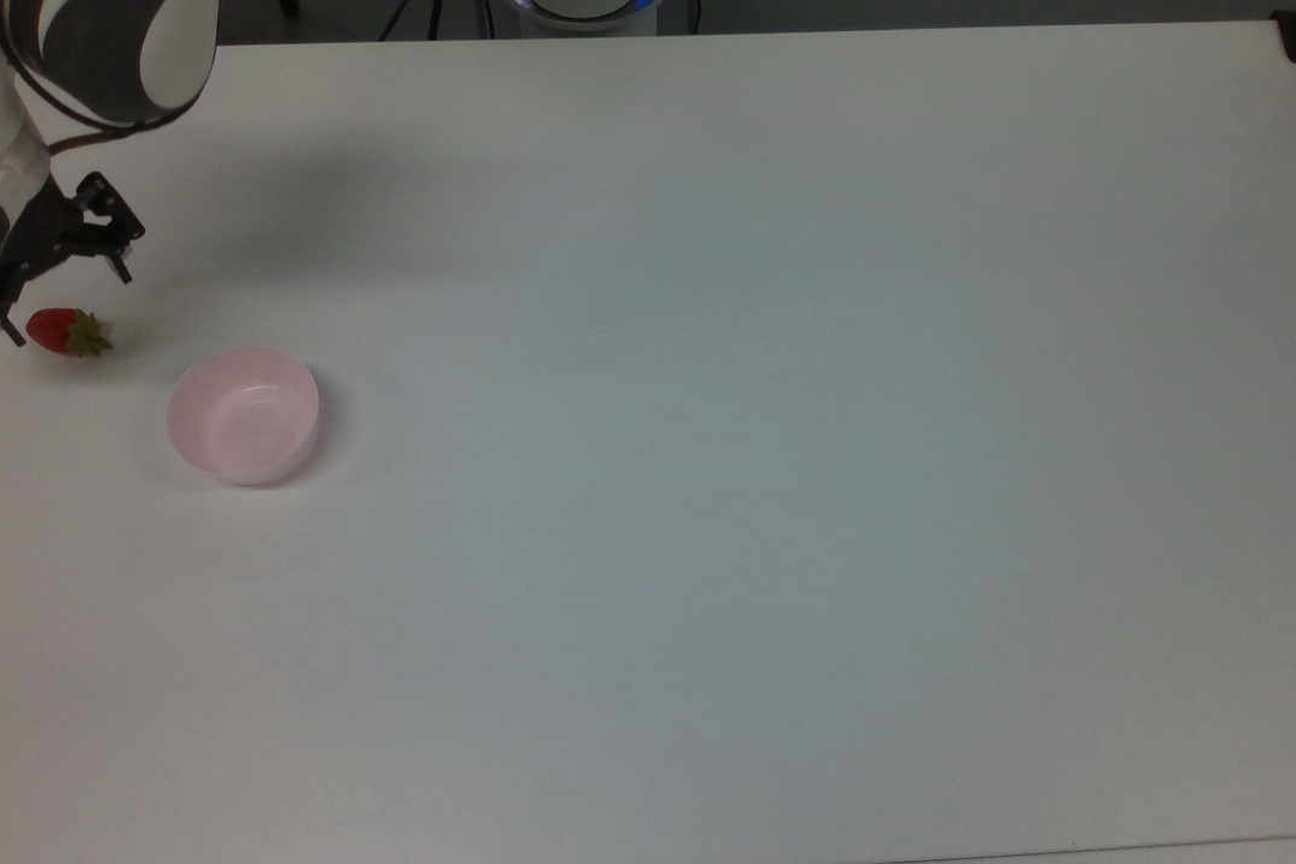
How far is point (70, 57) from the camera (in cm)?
61.4
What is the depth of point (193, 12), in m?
0.64
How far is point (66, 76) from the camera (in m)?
0.62
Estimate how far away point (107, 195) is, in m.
0.79
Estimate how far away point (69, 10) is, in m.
0.60
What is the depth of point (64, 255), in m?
0.79
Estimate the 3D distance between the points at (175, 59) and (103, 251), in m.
0.26
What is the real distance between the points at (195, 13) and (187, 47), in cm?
2.0
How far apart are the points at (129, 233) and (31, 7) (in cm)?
25.1
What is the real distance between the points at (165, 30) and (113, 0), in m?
0.03
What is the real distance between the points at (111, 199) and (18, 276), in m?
0.09
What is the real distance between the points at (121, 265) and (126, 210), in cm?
6.1
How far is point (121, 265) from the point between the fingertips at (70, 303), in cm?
5.3
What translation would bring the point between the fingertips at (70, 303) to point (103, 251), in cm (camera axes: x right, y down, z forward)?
4.4, -3.6, -3.2
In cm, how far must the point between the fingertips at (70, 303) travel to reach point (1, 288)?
7.2
